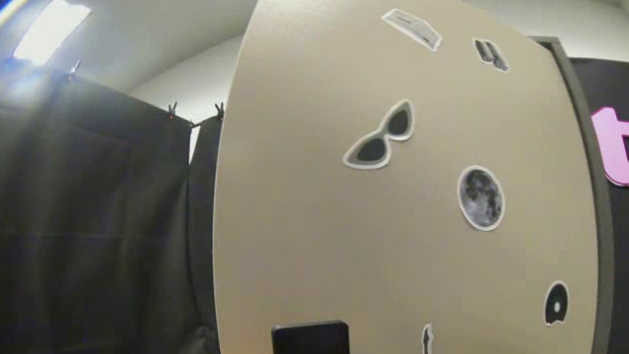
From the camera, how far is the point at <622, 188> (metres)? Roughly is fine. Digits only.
0.55
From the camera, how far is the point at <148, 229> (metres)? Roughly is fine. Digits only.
1.00
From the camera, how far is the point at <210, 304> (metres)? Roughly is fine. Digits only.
1.00
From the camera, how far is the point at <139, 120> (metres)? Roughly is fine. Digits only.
1.08
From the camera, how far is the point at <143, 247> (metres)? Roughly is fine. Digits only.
0.96
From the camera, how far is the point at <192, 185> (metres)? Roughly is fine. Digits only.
1.23
